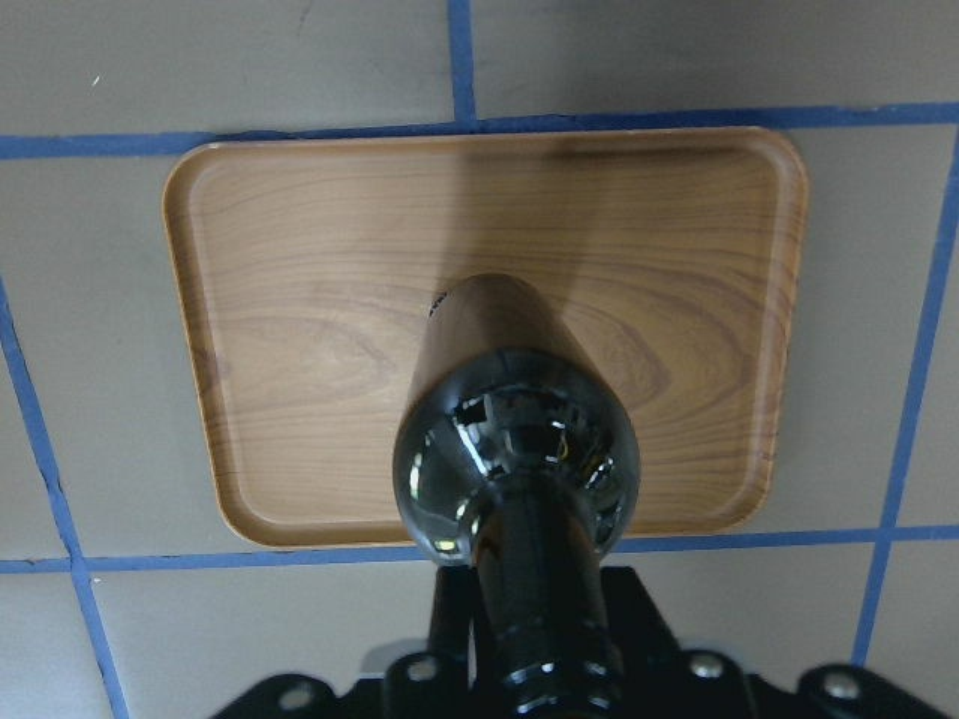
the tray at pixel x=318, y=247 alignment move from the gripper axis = 9.7 centimetres left, 9.3 centimetres up.
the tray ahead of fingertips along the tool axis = 19.8 centimetres.
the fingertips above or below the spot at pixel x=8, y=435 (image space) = Below.
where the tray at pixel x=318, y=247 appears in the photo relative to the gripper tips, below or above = Above.
